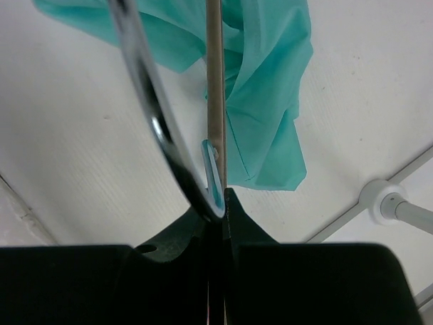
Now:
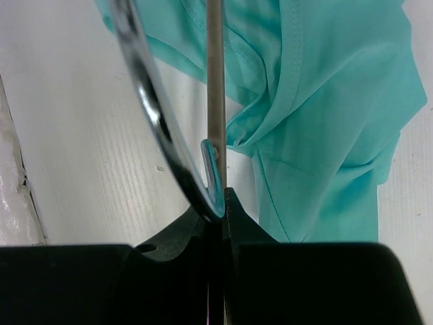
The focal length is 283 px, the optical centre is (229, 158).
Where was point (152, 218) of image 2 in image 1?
[116, 160]
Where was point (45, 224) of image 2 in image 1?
[25, 197]
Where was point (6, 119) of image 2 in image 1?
out of view
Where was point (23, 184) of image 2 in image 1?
out of view
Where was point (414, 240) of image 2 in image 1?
[326, 109]
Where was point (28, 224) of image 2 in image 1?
[10, 203]
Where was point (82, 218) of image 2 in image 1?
[56, 181]
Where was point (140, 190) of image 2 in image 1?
[97, 140]
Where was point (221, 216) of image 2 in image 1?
on the gripper
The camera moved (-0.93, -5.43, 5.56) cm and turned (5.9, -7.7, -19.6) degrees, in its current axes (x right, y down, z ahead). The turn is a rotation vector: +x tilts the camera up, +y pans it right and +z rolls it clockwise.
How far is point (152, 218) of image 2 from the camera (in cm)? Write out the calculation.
In image 1: (116, 160)
Lens distortion: small
Without the rotation = (116, 160) rotated by (-5.9, 7.7, 19.6) degrees = (158, 158)
Parallax in y = 158 - 218 = -60 px
Pixels from centre = 158 - 158 = 0 px
Depth = (focal length × move down - pixels from centre × move ahead) / parallax = (283 × (-5.43) - 0 × 5.56) / (-60) = (-1536.69 - 0) / (-60) = -1536.69 / (-60) = 25.6 cm
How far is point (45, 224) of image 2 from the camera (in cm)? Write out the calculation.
In image 1: (25, 197)
Lens distortion: small
Without the rotation = (25, 197) rotated by (-5.9, 7.7, 19.6) degrees = (71, 162)
Parallax in y = 162 - 224 = -62 px
Pixels from centre = 162 - 158 = 4 px
Depth = (focal length × move down - pixels from centre × move ahead) / parallax = (283 × (-5.43) - 4 × 5.56) / (-62) = (-1536.69 - 22.24) / (-62) = -1558.93 / (-62) = 25.1 cm
